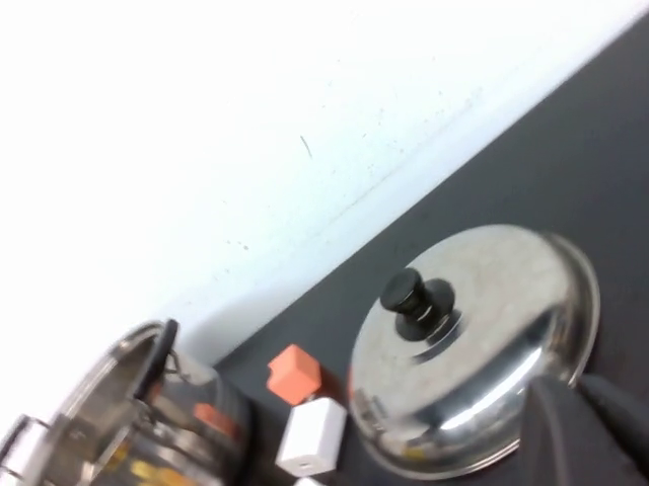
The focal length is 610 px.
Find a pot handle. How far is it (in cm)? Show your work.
Location: (152, 374)
Endpoints: (138, 400), (177, 323)
Apparent size = √((177 − 138)² + (400 − 323)²) = 86 px
True size ≈ 7.7 cm
Depth = focal length × true size ÷ apparent size = 610 × 7.7 ÷ 86 = 54.6 cm
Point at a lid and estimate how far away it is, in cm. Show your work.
Location: (494, 309)
Endpoints: (374, 455), (561, 238)
Apparent size = √((561 − 374)² + (455 − 238)²) = 286 px
True size ≈ 20.8 cm
Depth = focal length × true size ÷ apparent size = 610 × 20.8 ÷ 286 = 44.4 cm
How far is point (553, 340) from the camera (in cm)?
37.4
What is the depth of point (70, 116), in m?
0.61
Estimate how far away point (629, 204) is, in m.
0.43
